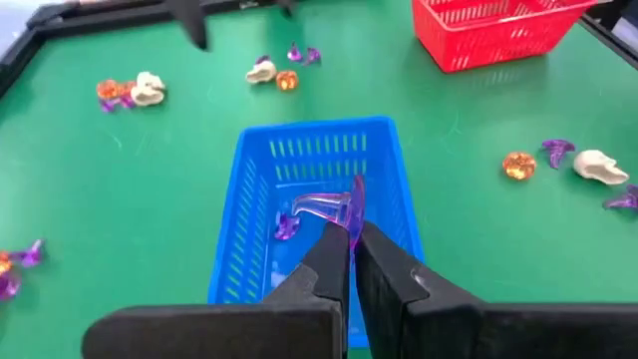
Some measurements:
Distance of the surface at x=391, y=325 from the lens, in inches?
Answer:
About 2.6 inches from the camera.
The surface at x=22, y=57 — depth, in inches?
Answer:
It's about 17.6 inches away.
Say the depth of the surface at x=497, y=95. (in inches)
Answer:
That's 12.9 inches.
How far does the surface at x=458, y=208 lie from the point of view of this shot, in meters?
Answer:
0.252 meters or so.
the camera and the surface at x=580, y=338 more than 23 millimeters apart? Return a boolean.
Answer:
True
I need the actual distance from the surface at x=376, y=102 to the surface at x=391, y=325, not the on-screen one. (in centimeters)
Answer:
My estimate is 29.6 centimeters.
